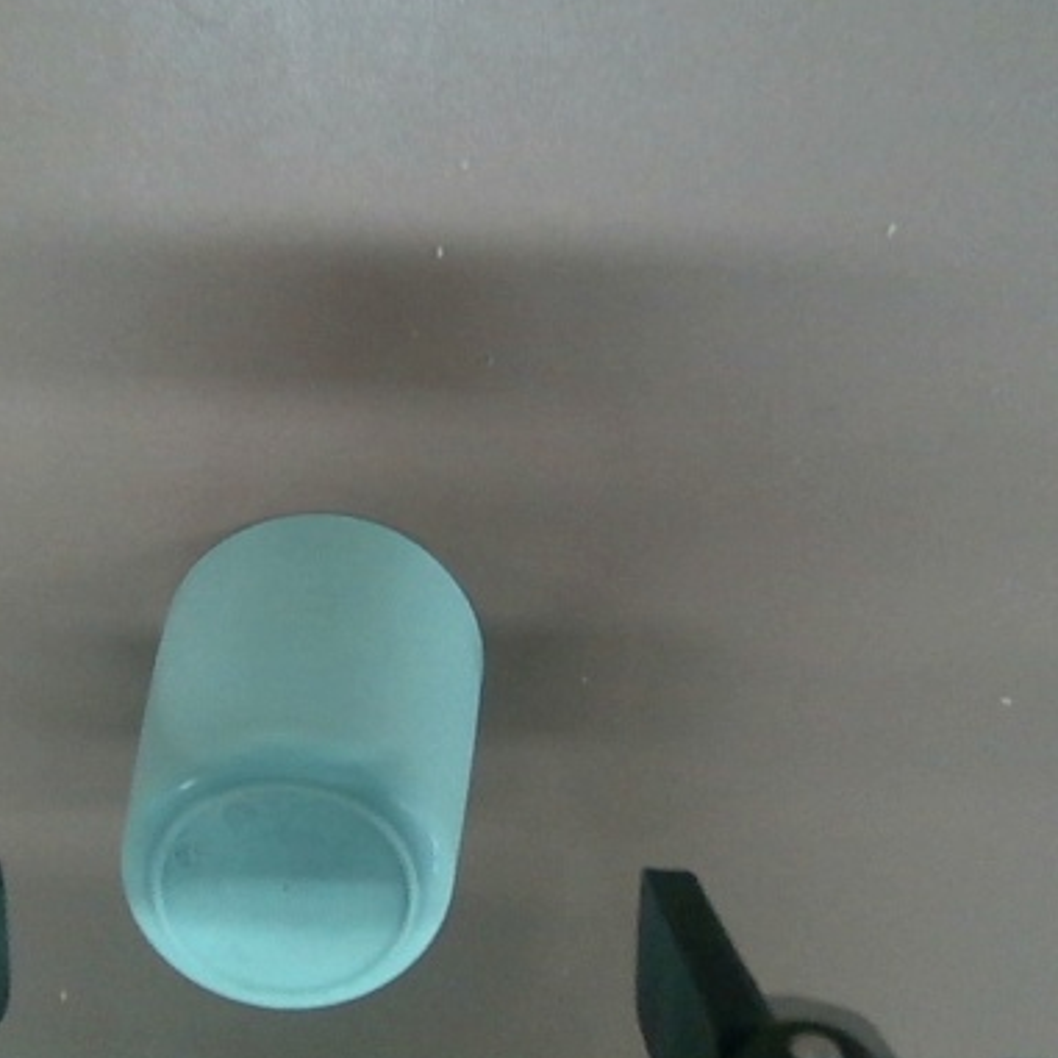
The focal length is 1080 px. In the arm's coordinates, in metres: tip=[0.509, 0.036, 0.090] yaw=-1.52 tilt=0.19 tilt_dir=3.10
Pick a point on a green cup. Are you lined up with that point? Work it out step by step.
Green cup: at (309, 792)
Where the gripper would land: (338, 843)
Gap right in the picture ≈ -0.005 m
Gap up in the picture ≈ 0.009 m
Picture right, in the arm's axes = (cos(yaw), sin(yaw)) = (cos(-1.52), sin(-1.52)) = (0.051, -0.999)
Picture up, in the arm's axes = (-sin(yaw), cos(yaw)) = (0.999, 0.051)
Move = gap right × picture right + gap up × picture up = -0.005 × (0.051, -0.999) + 0.009 × (0.999, 0.051) = (0.009, 0.005) m
Goal = tip + move = (0.509, 0.036) + (0.009, 0.005) = (0.518, 0.041) m
Length of the move = √(0.009² + 0.005²) = 0.010 m
Lined up (within 0.02 m)? 0.010 < 0.02, so yes
